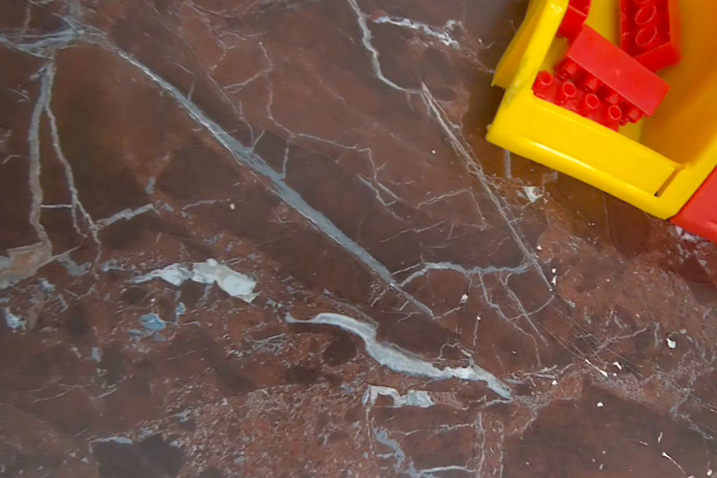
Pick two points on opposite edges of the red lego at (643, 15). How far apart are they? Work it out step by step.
Real size ~ 3.7 cm
Endpoints: (620, 17), (678, 14)
Apparent size = sqrt((678 - 620)**2 + (17 - 14)**2) = 58 px
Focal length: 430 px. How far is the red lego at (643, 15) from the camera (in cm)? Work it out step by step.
Distance from the camera = focal length * real size / apparent size = 430 * 3.7 / 58 = 27.4 cm
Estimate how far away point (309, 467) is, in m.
0.21
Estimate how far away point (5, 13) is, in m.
0.22
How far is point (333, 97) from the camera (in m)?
0.25
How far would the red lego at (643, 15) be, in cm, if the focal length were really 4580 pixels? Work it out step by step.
Distance from the camera = focal length * real size / apparent size = 4580 * 3.7 / 58 = 292.2 cm
